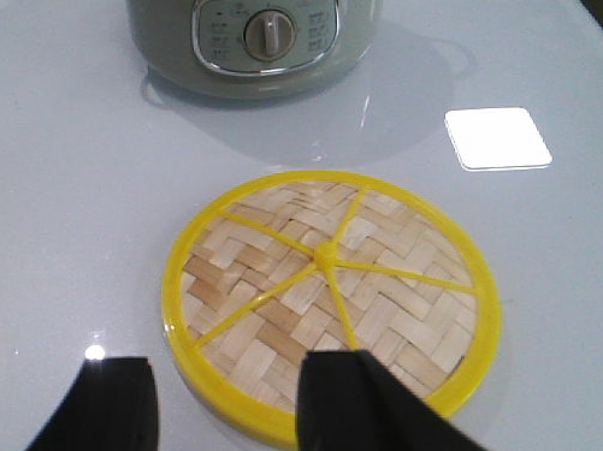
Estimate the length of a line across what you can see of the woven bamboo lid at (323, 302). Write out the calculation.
Physical span ≈ 21.8 cm
Opposite edges: (168, 337), (487, 267)
Span in pixels = sqrt((487 - 168)^2 + (337 - 267)^2) = 327 px
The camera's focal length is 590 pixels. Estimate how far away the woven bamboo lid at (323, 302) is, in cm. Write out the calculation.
Distance = focal length * physical span / span in pixels = 590 * 21.8 / 327 = 39.3 cm
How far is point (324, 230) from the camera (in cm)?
40.6
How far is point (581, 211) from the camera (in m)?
0.452
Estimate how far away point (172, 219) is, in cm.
47.2
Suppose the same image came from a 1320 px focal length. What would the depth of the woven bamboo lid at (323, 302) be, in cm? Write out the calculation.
Distance = focal length * physical span / span in pixels = 1320 * 21.8 / 327 = 88.0 cm
